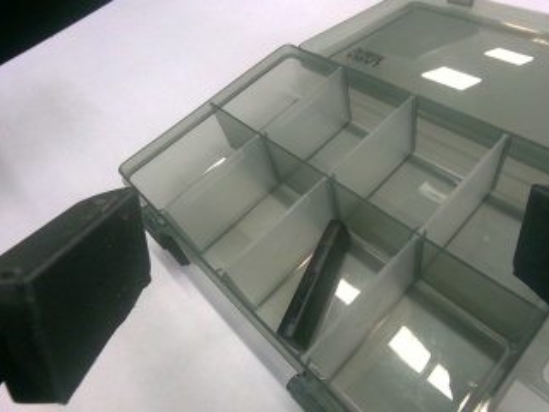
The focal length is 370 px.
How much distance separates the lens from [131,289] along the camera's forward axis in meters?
0.08

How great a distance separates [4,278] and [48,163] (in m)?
0.28

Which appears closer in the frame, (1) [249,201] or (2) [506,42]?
(1) [249,201]

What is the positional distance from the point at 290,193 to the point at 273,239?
60 mm

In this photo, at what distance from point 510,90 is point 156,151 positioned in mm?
217

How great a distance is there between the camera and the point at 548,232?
7.5 cm

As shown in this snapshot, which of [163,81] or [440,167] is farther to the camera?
[163,81]

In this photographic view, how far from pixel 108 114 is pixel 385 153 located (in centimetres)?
23.8

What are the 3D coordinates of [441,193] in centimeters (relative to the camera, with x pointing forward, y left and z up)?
(19.1, -8.9, 0.7)

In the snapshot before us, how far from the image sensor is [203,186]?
0.615ft

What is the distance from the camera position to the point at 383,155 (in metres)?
0.19

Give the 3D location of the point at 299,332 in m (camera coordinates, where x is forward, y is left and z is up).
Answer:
(0.154, -0.011, -0.052)

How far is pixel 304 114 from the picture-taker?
0.679 ft

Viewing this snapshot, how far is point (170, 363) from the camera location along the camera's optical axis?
0.18m

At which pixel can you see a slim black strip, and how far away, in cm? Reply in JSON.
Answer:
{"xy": [314, 280], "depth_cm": 16.3}

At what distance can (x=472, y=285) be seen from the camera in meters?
0.13

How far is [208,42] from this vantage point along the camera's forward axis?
34.9 cm

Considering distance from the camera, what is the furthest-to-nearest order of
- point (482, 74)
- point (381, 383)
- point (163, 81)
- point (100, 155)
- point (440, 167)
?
point (163, 81), point (100, 155), point (482, 74), point (440, 167), point (381, 383)

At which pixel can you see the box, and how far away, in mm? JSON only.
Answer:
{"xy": [422, 112], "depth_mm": 184}
